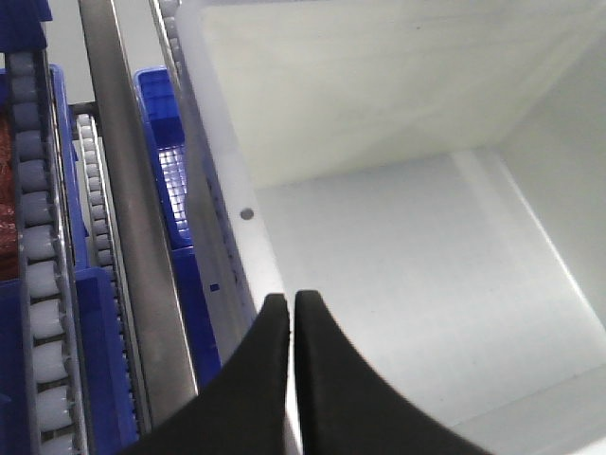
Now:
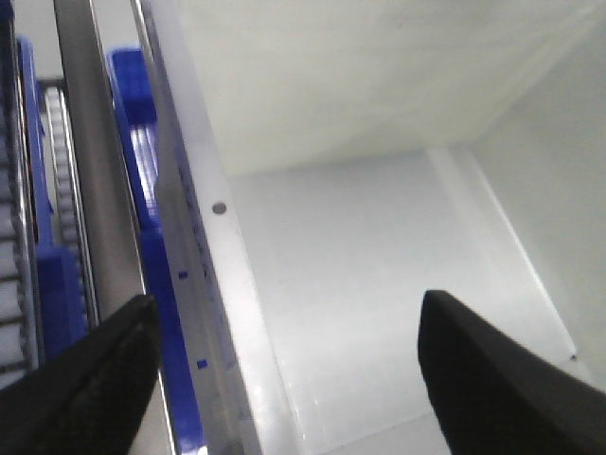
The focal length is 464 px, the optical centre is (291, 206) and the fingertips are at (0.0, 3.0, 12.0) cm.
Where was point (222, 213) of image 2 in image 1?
[250, 218]
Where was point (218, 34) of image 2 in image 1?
[240, 49]
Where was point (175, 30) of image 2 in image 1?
[199, 47]
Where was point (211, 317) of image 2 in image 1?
[243, 323]
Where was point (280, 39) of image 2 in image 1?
[300, 50]
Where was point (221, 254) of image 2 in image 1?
[250, 258]
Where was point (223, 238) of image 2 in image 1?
[252, 242]
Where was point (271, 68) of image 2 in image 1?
[292, 79]
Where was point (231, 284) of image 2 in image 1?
[261, 286]
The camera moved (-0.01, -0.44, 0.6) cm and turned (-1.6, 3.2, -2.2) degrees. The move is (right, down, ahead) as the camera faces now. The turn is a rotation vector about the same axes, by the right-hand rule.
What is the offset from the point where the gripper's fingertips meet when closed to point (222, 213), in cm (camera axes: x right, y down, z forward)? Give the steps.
In image 1: (250, 218)
Lens distortion: small
With the camera's turn undone = (250, 218) rotated by (1.6, -3.2, 2.2) degrees = (224, 203)
Disparity in y = 203 - 213 = -10 px
Pixels from centre = 203 - 206 = -3 px
Depth = (focal length × move down - pixels from centre × move ahead) / disparity = (464 × (-0.44) - (-3) × 0.6) / (-10) = (-204.16 - (-1.8)) / (-10) = -202.36 / (-10) = 20.2 cm
Right of the camera = (x - centre x) × depth / focal length = (222 - 291) × 20.2 / 464 = -3.0 cm
Down from the camera = (y - centre y) × depth / focal length = (213 - 206) × 20.2 / 464 = 0.3 cm
Offset = (right, down, depth) - fingertips = (-3.0, 0.3, 20.2) - (0.0, 3.0, 12.0) = (-3.0, -2.7, 8.2) cm
If I closed now, would that point be between the fingertips? no
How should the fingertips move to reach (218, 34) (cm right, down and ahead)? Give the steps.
In image 1: (240, 49)
Lens distortion: small
With the camera's turn undone = (240, 49) rotated by (1.6, -3.2, 2.2) degrees = (219, 31)
Disparity in y = 31 - 34 = -3 px, too small to triangulate
Estimated depth ≈ 29.3 cm
Right of the camera = (x - centre x) × depth / focal length = (218 - 291) × 29.3 / 464 = -4.6 cm
Down from the camera = (y - centre y) × depth / focal length = (34 - 206) × 29.3 / 464 = -10.9 cm
Offset = (right, down, depth) - fingertips = (-4.6, -10.9, 29.3) - (0.0, 3.0, 12.0) = (-4.6, -13.9, 17.3) cm
If I closed now, would that point be between the fingertips? no
